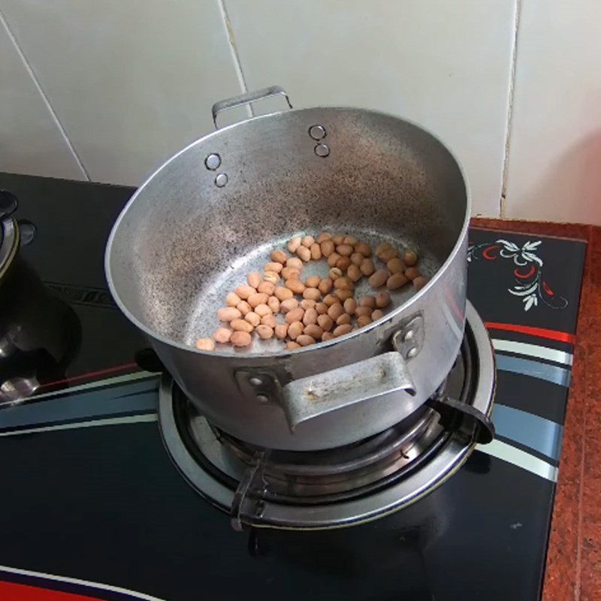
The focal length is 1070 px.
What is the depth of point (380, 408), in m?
0.584
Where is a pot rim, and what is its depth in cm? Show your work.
Location: (321, 343)
Edges: (110, 283), (471, 205)
Size in pixels = sqrt((471 - 110)**2 + (283 - 205)**2) = 369 px
Real size ~ 19.1 cm
Distance = focal length * real size / size in pixels = 1070 * 19.1 / 369 = 55.4 cm
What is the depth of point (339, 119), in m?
0.711
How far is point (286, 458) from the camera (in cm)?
65.5
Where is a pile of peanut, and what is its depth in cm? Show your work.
Location: (313, 293)
Edges: (196, 342), (417, 257)
Size in pixels = sqrt((417 - 196)**2 + (342 - 257)**2) = 237 px
Real size ~ 16.4 cm
Distance = focal length * real size / size in pixels = 1070 * 16.4 / 237 = 74.0 cm
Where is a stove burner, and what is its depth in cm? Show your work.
Location: (339, 468)
Edges: (192, 486), (485, 423)
Size in pixels = sqrt((485 - 192)**2 + (486 - 423)**2) = 300 px
Real size ~ 18.0 cm
Distance = focal length * real size / size in pixels = 1070 * 18.0 / 300 = 64.2 cm
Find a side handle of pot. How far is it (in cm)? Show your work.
Location: (345, 387)
Edges: (282, 406), (407, 369)
Size in pixels = sqrt((407 - 282)**2 + (406 - 369)**2) = 130 px
Real size ~ 6.4 cm
Distance = focal length * real size / size in pixels = 1070 * 6.4 / 130 = 52.7 cm
